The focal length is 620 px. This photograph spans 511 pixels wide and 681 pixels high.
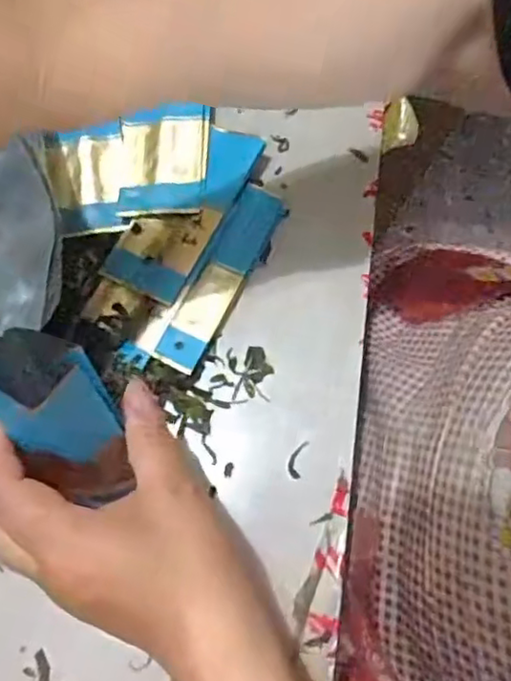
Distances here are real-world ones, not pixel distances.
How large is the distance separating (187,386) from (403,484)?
134 mm

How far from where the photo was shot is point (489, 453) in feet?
1.024

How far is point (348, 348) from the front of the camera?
1.220ft

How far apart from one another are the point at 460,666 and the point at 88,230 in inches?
12.29

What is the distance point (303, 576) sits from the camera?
13.17 inches

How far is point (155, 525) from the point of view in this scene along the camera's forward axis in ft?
0.837

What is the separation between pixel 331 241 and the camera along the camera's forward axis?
0.393 metres

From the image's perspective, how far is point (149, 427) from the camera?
0.916 ft

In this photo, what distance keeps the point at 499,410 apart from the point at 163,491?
171 millimetres

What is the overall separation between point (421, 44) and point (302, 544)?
250mm

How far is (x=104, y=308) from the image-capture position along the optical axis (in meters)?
0.376

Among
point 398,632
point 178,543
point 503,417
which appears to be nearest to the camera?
point 178,543

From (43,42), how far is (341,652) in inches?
15.26

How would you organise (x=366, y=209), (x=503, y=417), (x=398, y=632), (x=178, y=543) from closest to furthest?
(x=178, y=543) < (x=503, y=417) < (x=398, y=632) < (x=366, y=209)

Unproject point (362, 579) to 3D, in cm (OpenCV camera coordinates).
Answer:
(6.2, 13.9, 38.4)

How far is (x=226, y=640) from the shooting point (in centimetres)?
25.1

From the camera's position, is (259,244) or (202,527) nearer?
(202,527)

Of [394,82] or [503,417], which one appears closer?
[394,82]

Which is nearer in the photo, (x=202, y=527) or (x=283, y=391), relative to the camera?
(x=202, y=527)

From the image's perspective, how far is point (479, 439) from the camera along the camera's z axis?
0.321 m

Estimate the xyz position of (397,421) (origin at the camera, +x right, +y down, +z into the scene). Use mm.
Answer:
(84, 47, 382)

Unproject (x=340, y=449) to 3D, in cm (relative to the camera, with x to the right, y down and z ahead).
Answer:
(4.6, 5.9, 35.2)

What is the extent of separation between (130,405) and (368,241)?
0.634 ft
